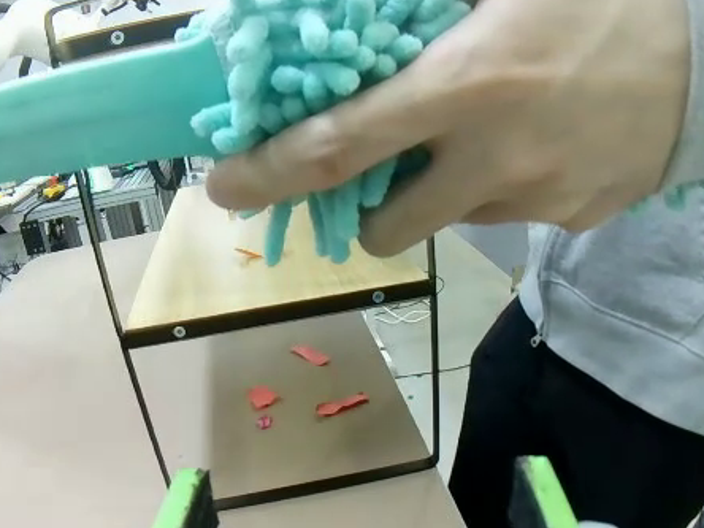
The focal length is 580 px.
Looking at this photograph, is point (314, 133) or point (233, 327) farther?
point (233, 327)

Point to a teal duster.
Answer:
(300, 53)

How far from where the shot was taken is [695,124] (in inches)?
5.37

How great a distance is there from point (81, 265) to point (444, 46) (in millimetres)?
1053

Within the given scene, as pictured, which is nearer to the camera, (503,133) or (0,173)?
(503,133)

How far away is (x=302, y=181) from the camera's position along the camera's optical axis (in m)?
0.134

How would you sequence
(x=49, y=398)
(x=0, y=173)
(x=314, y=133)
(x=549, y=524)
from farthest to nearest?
(x=49, y=398), (x=0, y=173), (x=314, y=133), (x=549, y=524)

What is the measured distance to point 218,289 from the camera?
1.265 ft

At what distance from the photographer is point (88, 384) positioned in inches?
24.16

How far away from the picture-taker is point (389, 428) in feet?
1.530

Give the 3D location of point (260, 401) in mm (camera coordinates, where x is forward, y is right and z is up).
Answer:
(530, -86, -130)

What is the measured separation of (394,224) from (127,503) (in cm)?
38.7

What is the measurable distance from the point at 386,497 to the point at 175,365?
326 millimetres

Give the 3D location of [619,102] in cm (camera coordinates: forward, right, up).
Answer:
(13.2, 6.7, 4.1)

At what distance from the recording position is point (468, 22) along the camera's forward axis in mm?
128

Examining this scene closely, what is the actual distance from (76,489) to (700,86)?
0.516m

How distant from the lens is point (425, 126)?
5.07 inches

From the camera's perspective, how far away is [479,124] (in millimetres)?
131
